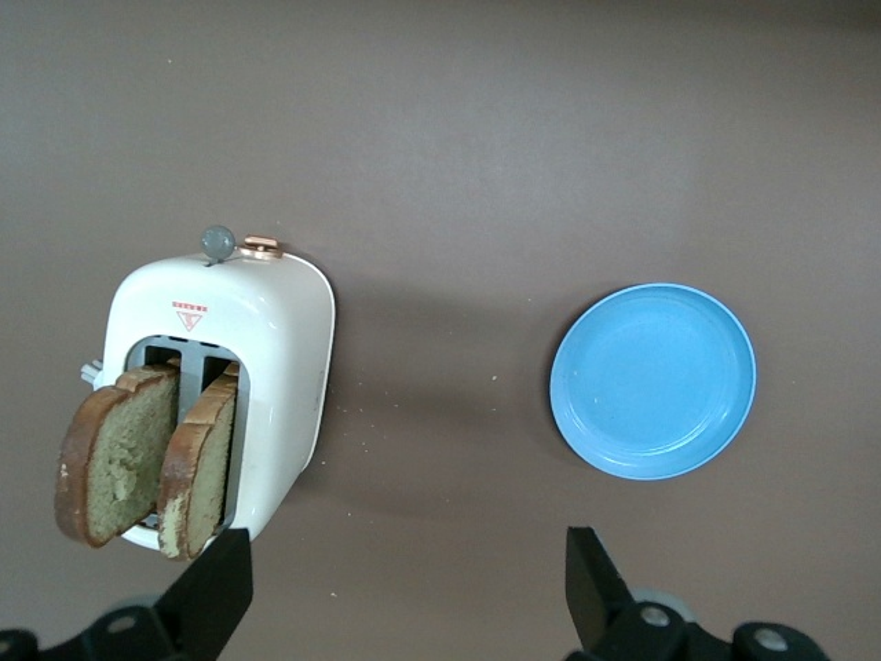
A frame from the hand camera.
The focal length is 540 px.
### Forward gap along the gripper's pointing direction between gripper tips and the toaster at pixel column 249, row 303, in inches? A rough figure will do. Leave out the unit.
8

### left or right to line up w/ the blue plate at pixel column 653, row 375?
right

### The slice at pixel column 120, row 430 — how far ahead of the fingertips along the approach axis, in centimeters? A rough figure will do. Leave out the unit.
16

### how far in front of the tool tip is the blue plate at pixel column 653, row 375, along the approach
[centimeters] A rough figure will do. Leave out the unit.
37

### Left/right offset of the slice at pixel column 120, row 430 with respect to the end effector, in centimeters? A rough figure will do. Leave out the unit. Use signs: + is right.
-19

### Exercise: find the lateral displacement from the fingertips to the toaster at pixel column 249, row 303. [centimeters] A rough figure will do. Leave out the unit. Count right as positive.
-12

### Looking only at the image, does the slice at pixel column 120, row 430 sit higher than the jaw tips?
yes

